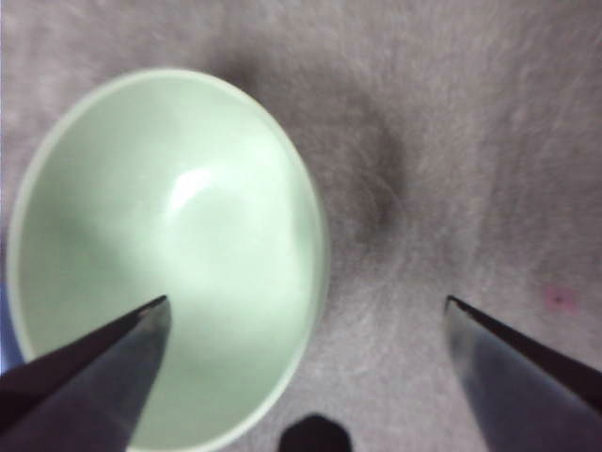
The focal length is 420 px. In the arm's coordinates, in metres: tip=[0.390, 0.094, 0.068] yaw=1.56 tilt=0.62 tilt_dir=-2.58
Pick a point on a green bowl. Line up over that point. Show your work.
Green bowl: at (167, 187)
Where the gripper would land: (312, 306)
Offset right in the image ≈ -0.086 m
Offset up in the image ≈ 0.052 m
Image right, in the arm's axes = (cos(yaw), sin(yaw)) = (cos(1.56), sin(1.56)) = (0.011, 1.000)
Image up, in the arm's axes = (-sin(yaw), cos(yaw)) = (-1.000, 0.011)
Move = offset right × image right + offset up × image up = -0.086 × (0.011, 1.000) + 0.052 × (-1.000, 0.011) = (-0.053, -0.085) m
New position = tip + move = (0.390, 0.094) + (-0.053, -0.085) = (0.337, 0.009) m
Distance to move = √((-0.053)² + (-0.085)²) = 0.100 m
Already lined up (within 0.02 m)? 0.100 ≥ 0.02, so no
